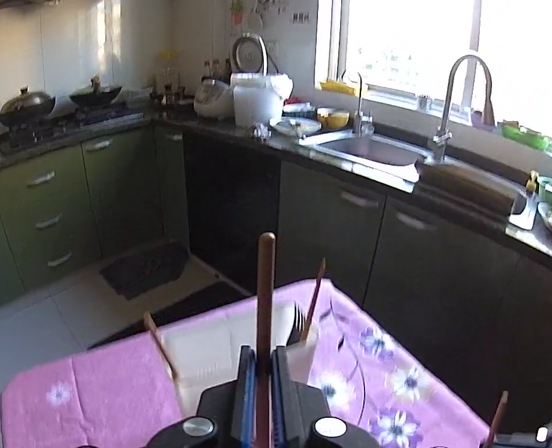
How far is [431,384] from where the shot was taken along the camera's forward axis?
447 mm

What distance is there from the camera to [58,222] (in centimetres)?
152.3

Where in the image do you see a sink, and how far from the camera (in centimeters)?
[370, 150], 139.2 centimeters

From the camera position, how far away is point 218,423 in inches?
3.10

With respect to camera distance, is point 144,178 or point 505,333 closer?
point 505,333

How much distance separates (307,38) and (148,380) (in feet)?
5.465

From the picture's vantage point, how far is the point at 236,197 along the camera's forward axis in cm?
144.9

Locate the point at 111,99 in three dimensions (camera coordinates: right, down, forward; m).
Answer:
(-0.886, -0.710, 1.746)

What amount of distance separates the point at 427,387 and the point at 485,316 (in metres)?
0.523

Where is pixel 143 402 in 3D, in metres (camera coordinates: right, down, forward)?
(-0.173, 0.229, 0.402)

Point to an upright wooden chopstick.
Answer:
(266, 284)

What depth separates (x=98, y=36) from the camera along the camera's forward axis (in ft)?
5.854

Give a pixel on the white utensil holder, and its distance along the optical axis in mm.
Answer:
[207,348], 314 mm

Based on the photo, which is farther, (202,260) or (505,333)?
(202,260)

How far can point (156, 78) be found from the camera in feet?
7.042

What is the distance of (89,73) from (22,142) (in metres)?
0.692

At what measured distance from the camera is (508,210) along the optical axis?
2.580 ft

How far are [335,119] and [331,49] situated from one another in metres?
0.490

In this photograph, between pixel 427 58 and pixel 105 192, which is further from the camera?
pixel 105 192

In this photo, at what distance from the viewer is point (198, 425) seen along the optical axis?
0.074m
